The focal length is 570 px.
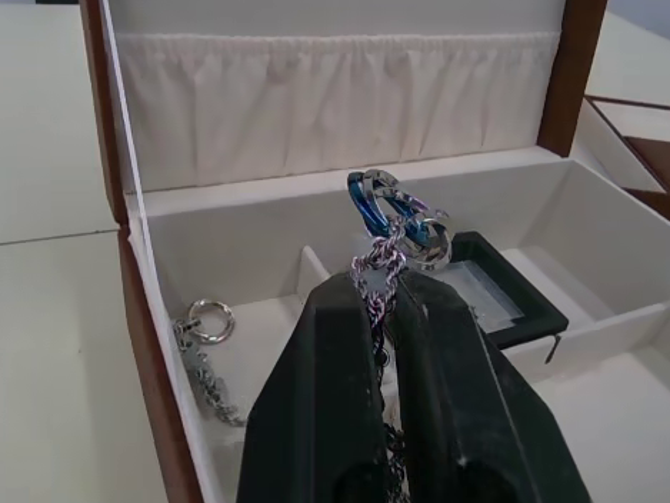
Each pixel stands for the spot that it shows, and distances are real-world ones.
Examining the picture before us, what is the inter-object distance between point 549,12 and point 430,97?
0.076m

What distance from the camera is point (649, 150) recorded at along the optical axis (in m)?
0.386

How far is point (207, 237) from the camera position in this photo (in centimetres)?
22.5

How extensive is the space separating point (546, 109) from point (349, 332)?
258 millimetres

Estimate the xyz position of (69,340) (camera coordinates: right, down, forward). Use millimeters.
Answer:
(-107, 36, 226)

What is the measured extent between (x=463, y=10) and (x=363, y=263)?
21.0cm

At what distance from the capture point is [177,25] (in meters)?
0.212

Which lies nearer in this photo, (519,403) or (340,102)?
(519,403)

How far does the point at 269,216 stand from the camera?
0.771ft

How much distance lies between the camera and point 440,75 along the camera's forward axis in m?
0.270

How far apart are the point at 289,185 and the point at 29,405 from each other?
0.130m

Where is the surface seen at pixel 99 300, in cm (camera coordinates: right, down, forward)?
(-10.4, 2.2, 24.7)

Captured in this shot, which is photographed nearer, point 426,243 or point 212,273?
point 426,243

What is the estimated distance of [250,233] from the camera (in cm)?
23.4

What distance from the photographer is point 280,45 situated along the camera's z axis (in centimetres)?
23.0

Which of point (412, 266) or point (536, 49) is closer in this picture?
point (412, 266)

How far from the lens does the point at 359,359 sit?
72 millimetres

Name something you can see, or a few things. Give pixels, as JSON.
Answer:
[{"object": "chain", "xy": [393, 219]}]
